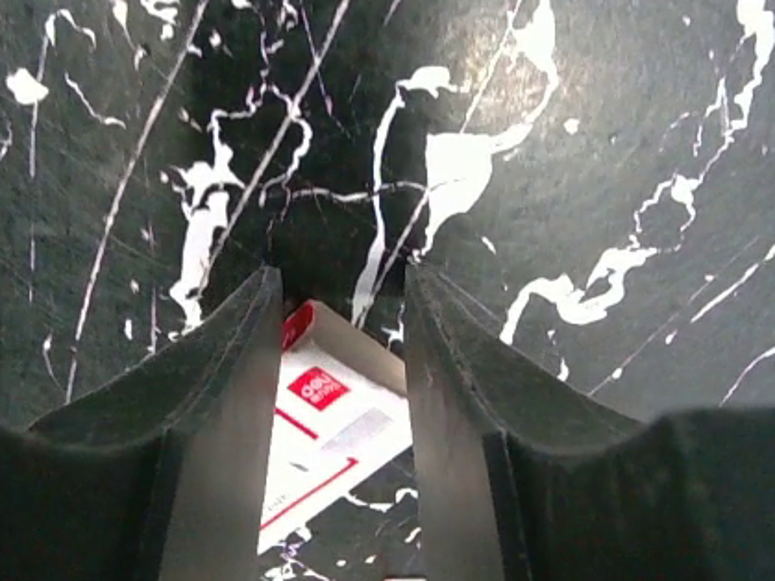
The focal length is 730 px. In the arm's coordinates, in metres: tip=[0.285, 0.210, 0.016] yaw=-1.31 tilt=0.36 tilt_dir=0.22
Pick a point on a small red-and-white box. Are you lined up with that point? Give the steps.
Small red-and-white box: at (333, 415)
Where the gripper would land: (341, 278)
Offset right in the picture ≈ -0.002 m
Offset up in the picture ≈ -0.027 m
Picture right, in the arm's axes = (cos(yaw), sin(yaw)) = (cos(-1.31), sin(-1.31)) = (0.258, -0.966)
Picture up, in the arm's axes = (-sin(yaw), cos(yaw)) = (0.966, 0.258)
Move = offset right × picture right + offset up × picture up = -0.002 × (0.258, -0.966) + (-0.027) × (0.966, 0.258) = (-0.027, -0.005) m
Goal = tip + move = (0.285, 0.210) + (-0.027, -0.005) = (0.258, 0.205) m
Length of the move = √((-0.027)² + (-0.005)²) = 0.027 m
Lined up (within 0.02 m)? 0.027 ≥ 0.02, so no
